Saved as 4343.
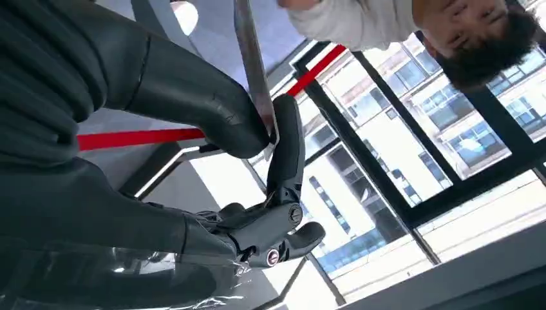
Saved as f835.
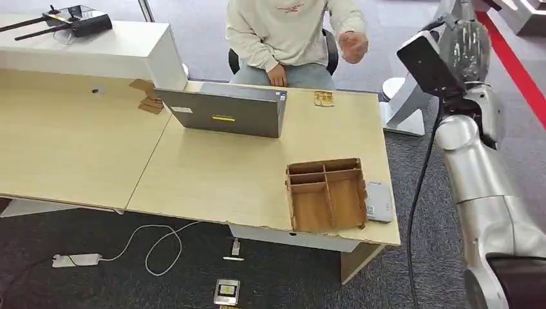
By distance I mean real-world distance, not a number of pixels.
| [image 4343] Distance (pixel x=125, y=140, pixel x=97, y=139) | 0.09 meters |
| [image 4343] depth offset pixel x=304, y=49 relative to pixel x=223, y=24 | 1.33 meters |
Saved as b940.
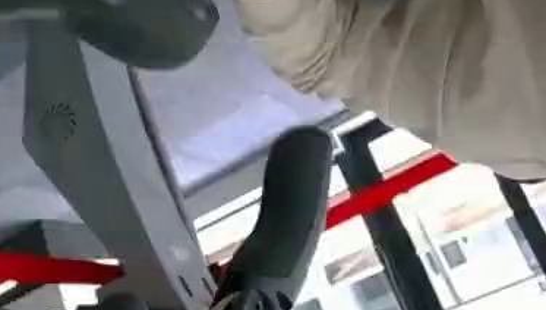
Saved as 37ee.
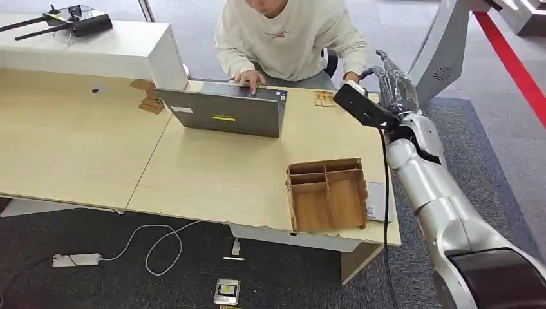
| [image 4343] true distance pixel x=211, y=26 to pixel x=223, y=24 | 0.12 meters |
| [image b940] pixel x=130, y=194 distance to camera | 1.21 meters |
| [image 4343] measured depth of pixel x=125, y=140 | 0.91 meters |
